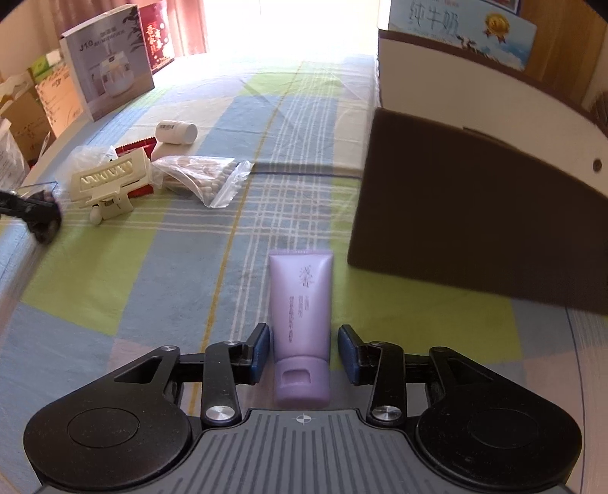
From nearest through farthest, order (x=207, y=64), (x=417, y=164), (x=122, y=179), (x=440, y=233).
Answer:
(x=417, y=164), (x=440, y=233), (x=122, y=179), (x=207, y=64)

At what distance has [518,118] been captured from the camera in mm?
250

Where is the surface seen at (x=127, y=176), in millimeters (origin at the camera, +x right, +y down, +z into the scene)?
(-159, -79, 214)

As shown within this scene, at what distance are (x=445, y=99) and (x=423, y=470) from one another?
365mm

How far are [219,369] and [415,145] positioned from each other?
0.113m

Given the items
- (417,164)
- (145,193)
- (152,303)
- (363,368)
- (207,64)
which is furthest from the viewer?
(207,64)

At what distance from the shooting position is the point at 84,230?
218mm

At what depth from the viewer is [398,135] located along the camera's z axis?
0.347 feet

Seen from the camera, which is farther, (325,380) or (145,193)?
(145,193)

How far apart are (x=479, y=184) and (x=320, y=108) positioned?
274 mm

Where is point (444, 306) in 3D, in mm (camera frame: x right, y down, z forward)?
(98, 30, 178)

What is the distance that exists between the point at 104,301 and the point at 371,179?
202mm

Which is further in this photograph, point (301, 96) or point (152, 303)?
point (301, 96)

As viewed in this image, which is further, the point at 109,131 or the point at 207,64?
the point at 207,64

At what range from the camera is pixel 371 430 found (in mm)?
53

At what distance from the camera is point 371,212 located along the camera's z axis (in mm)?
149

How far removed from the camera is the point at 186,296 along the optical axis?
183mm

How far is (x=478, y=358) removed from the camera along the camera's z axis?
0.156 meters

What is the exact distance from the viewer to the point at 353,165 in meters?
0.258

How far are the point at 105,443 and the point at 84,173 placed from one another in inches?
10.22

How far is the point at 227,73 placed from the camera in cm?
40.9

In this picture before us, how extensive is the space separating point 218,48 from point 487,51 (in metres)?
1.301

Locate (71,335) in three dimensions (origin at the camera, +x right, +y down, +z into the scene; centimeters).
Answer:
(-17.7, 5.5, 15.9)
